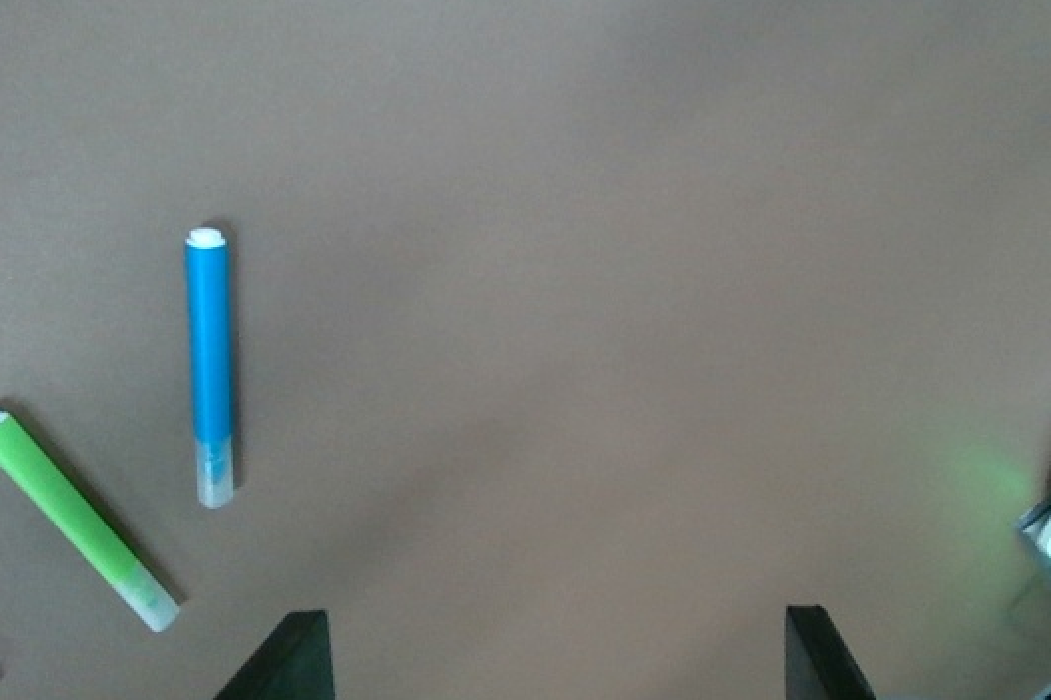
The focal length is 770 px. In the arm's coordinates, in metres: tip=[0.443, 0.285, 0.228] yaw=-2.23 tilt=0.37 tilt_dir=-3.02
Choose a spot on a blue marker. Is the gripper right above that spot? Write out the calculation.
Blue marker: pixel (208, 248)
Where the gripper would land: (451, 294)
Offset right in the image ≈ -0.098 m
Offset up in the image ≈ 0.037 m
Image right, in the arm's axes = (cos(yaw), sin(yaw)) = (cos(-2.23), sin(-2.23)) = (-0.612, -0.790)
Image up, in the arm's axes = (-sin(yaw), cos(yaw)) = (0.790, -0.612)
Move = offset right * image right + offset up * image up = -0.098 * (-0.612, -0.790) + 0.037 * (0.790, -0.612) = (0.089, 0.055) m
Goal = tip + move = (0.443, 0.285) + (0.089, 0.055) = (0.532, 0.340) m
Distance to move = sqrt(0.089^2 + 0.055^2) = 0.105 m
Lined up (within 0.02 m)? 0.105 >= 0.02, so no
